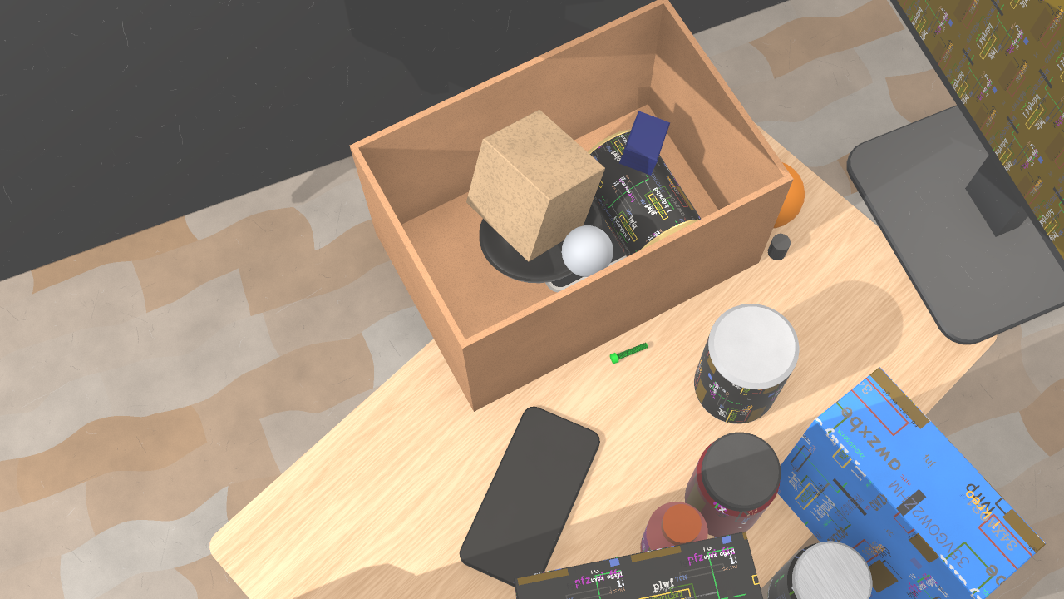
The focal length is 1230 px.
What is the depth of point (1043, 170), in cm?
101.0
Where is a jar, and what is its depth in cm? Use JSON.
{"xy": [734, 482], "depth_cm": 95.2}
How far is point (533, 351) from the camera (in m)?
1.03
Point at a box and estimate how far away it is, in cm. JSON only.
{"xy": [903, 498], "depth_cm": 86.4}
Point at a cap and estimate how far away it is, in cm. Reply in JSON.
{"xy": [779, 246], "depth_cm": 112.6}
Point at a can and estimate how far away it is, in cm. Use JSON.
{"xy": [746, 363], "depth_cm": 99.3}
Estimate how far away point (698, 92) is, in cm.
107.1
